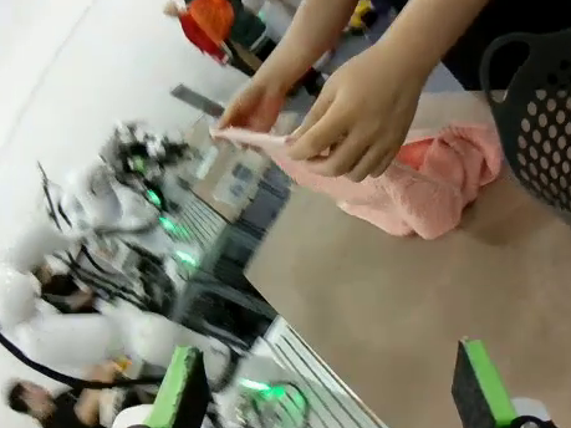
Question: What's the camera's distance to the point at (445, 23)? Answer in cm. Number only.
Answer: 42.5

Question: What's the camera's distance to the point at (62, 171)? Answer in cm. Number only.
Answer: 415.3

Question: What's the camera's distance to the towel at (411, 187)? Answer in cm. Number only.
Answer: 62.1

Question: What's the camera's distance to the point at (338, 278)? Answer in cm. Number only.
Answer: 88.1

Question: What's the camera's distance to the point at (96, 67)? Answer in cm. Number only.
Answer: 397.9

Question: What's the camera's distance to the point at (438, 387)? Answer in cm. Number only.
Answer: 55.7

